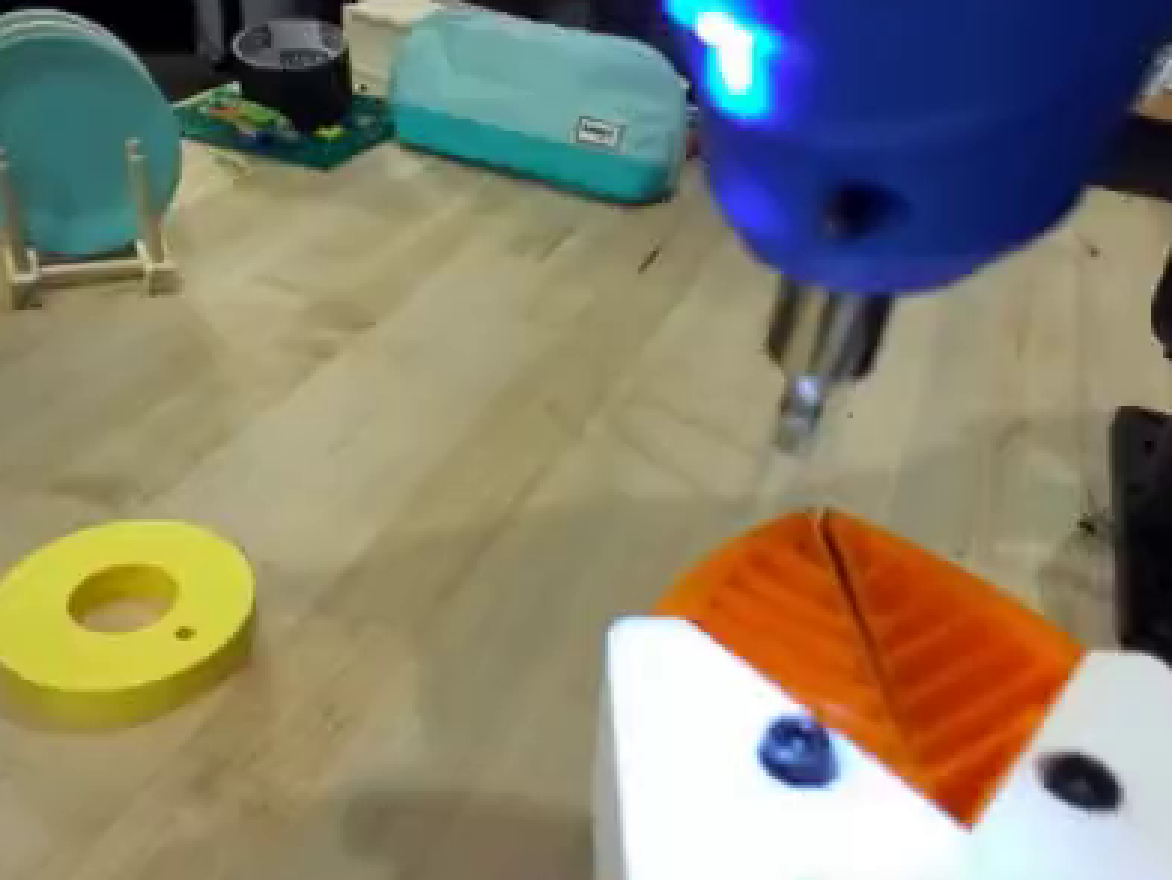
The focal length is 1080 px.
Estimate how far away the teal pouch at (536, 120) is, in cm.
73.2
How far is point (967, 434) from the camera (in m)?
0.550
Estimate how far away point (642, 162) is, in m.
0.753
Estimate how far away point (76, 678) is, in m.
0.350
